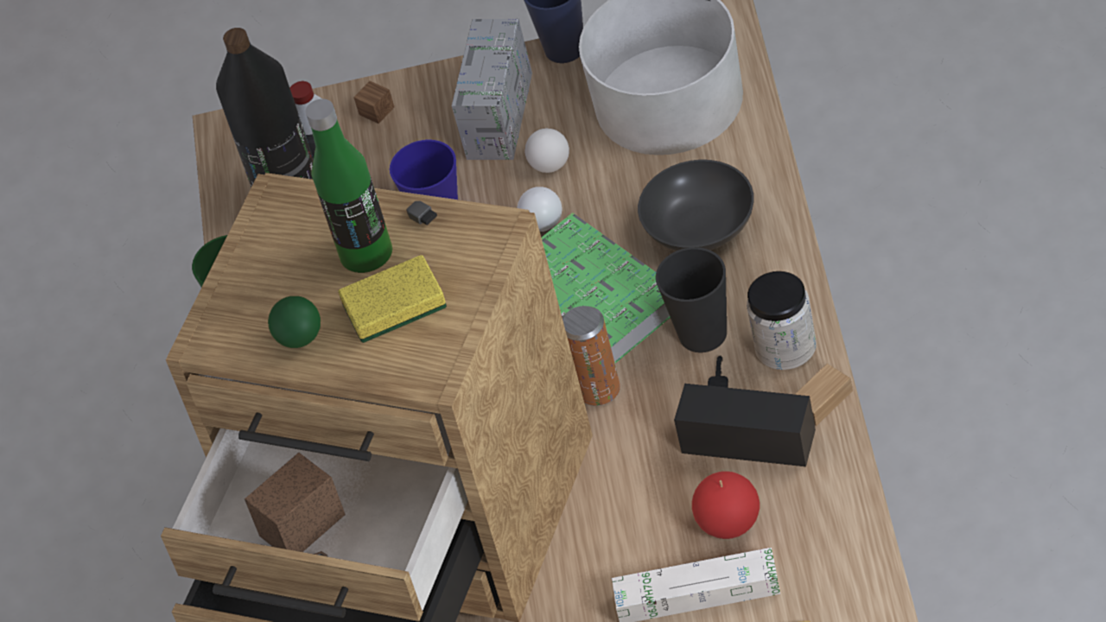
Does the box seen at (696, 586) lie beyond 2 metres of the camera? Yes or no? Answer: Yes
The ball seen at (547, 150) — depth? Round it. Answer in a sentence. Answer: The camera is separated from the ball seen at (547, 150) by 4.1 metres.
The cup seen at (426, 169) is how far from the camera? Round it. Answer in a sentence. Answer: Looking through the camera, the cup seen at (426, 169) is about 4.1 metres away.
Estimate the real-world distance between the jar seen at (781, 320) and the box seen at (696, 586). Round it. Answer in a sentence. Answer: The Euclidean distance from the jar seen at (781, 320) to the box seen at (696, 586) measures 0.4 metres.
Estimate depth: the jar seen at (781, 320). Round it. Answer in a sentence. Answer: In this image, the depth of the jar seen at (781, 320) is roughly 3.8 metres.
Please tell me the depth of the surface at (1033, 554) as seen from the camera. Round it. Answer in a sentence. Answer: The z-distance from the camera to the surface at (1033, 554) is 4.5 metres.
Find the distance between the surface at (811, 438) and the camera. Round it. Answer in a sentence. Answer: In camera coordinates, the surface at (811, 438) has a depth of 3.8 metres.
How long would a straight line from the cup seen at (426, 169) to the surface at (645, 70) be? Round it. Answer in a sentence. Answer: As the crow flies, the cup seen at (426, 169) to the surface at (645, 70) is 0.3 metres.
